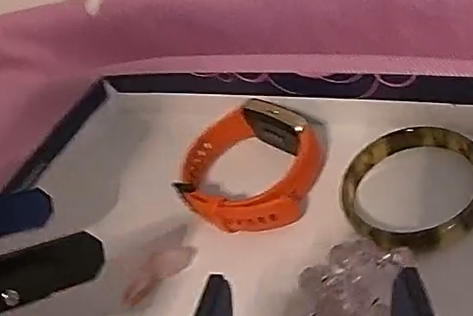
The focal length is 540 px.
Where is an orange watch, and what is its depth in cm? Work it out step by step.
Location: (264, 121)
Edges: (223, 230), (279, 105)
Size in the image = √((279 − 223)² + (230 − 105)²) = 137 px
Physical size ≈ 6.2 cm
Depth = focal length × physical size ÷ size in the image = 540 × 6.2 ÷ 137 = 24.4 cm
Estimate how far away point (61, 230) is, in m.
0.27
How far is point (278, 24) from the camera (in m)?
0.33
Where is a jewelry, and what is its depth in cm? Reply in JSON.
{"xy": [416, 136], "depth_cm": 23.1}
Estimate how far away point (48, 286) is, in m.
0.16
